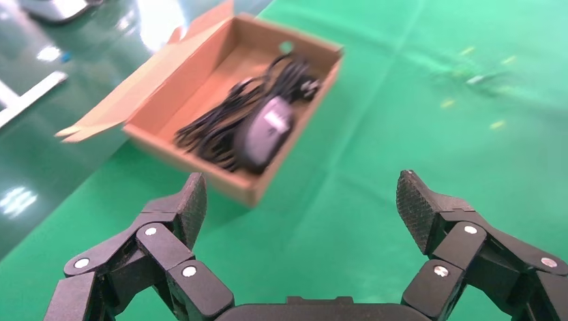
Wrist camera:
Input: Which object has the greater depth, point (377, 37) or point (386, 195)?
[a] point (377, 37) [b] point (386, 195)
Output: [a] point (377, 37)
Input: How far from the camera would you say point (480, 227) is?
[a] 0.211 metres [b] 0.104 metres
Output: [b] 0.104 metres
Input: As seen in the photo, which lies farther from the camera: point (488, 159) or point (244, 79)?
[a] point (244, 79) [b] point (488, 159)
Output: [a] point (244, 79)
